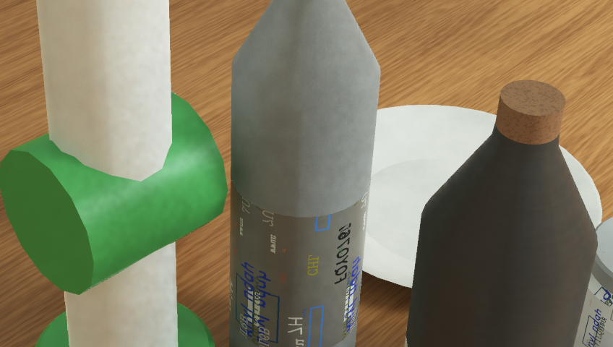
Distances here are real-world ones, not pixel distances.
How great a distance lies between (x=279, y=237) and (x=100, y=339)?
128mm

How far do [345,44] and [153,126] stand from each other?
117mm

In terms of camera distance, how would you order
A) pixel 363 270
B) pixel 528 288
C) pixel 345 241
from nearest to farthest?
pixel 528 288 < pixel 345 241 < pixel 363 270

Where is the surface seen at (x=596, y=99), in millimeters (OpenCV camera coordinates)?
(268, -69, 1145)

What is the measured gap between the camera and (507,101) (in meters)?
0.56

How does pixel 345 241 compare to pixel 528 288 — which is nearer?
pixel 528 288

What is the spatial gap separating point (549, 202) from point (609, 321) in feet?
0.69

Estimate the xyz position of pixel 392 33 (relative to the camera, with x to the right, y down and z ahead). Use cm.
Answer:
(8.6, -13.9, 122.5)

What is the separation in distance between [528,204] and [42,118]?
0.61m

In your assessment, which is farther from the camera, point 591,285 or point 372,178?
point 372,178

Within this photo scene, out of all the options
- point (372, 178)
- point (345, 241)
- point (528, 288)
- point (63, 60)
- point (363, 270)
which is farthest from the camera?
point (372, 178)

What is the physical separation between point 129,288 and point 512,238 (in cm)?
25.9

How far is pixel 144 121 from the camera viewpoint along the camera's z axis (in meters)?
0.67

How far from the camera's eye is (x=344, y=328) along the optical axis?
815 mm

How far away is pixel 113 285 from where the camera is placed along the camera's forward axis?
28.80 inches

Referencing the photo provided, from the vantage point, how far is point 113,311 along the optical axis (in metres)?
0.74

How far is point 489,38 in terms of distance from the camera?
48.23 inches

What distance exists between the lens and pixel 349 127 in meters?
0.71

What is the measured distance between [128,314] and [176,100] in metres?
0.13

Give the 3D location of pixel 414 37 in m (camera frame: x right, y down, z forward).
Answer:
(0.107, -0.134, 1.220)

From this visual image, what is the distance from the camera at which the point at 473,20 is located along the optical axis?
49.32 inches

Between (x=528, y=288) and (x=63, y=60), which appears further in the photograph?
(x=63, y=60)

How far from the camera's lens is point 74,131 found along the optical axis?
669 millimetres
